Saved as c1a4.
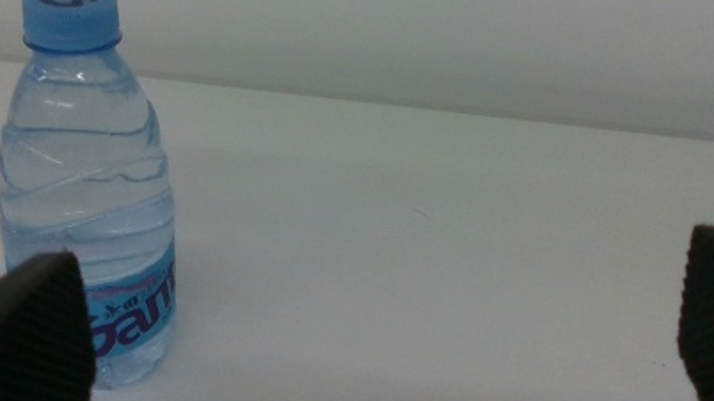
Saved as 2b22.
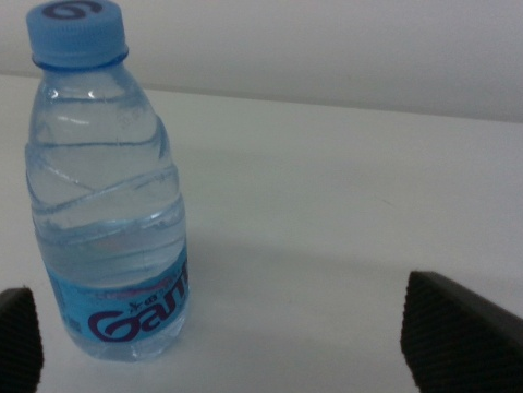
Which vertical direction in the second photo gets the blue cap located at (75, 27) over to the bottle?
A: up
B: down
B
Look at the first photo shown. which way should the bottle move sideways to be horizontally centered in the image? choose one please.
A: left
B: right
B
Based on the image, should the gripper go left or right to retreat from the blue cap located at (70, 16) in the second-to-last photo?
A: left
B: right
B
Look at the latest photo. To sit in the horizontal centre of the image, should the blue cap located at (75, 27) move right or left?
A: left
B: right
B
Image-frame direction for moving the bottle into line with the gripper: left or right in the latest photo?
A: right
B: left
A
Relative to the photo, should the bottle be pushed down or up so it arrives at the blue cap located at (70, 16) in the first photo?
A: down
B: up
B
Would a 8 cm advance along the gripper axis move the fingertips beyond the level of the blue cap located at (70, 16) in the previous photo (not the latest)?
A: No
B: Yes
A
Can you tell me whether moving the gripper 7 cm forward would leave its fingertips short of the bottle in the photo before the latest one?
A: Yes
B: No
A
